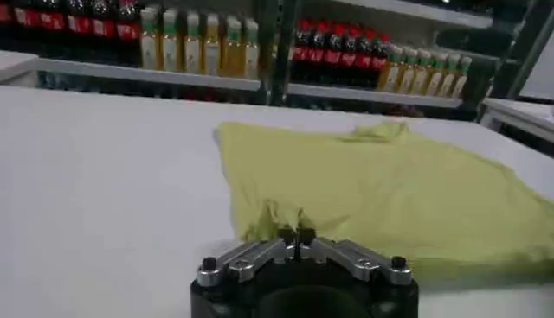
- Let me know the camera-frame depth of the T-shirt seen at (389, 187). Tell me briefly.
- Approximately 411 mm.
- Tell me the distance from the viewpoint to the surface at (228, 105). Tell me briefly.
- It's about 614 mm away.
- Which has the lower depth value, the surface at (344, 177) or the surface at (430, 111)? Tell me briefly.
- The surface at (344, 177) is closest.
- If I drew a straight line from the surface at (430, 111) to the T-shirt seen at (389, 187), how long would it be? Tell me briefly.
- Close to 1335 mm.
